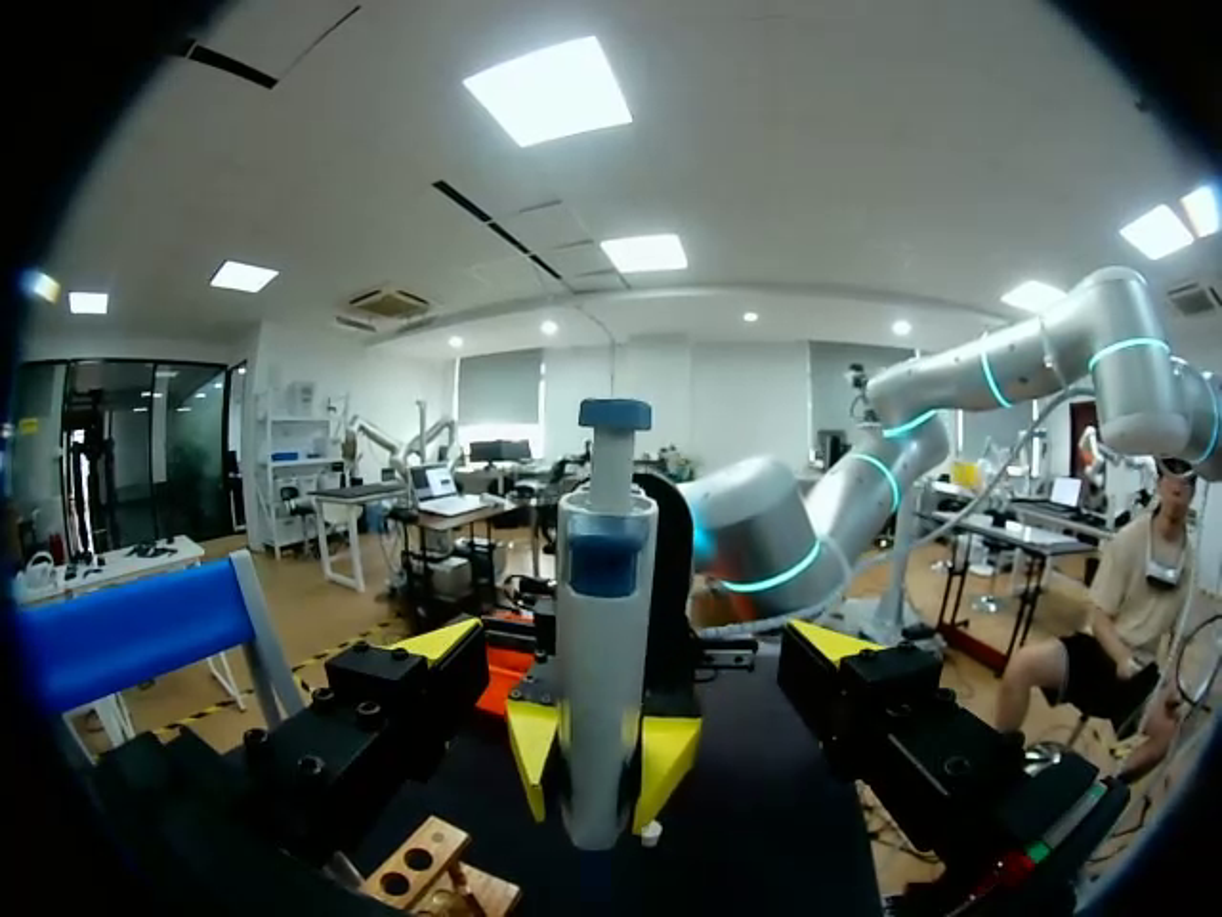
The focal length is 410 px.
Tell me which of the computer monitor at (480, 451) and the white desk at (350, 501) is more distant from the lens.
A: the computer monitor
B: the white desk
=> A
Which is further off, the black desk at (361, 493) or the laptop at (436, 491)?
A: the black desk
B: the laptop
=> A
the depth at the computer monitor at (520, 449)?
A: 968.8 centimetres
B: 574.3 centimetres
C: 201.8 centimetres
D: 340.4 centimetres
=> B
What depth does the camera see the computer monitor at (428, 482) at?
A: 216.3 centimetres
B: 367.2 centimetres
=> A
